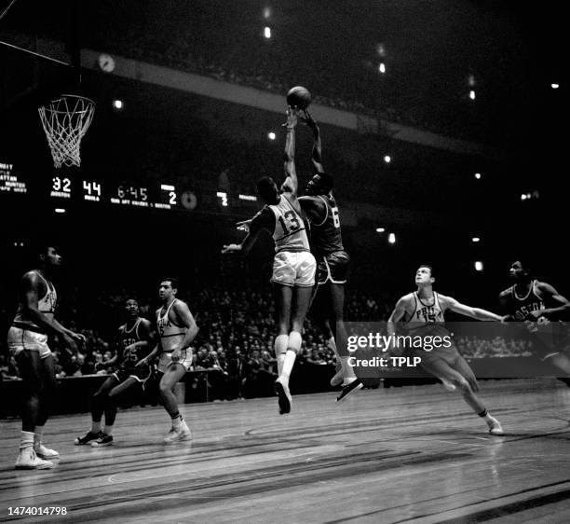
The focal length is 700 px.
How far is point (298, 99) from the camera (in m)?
6.555
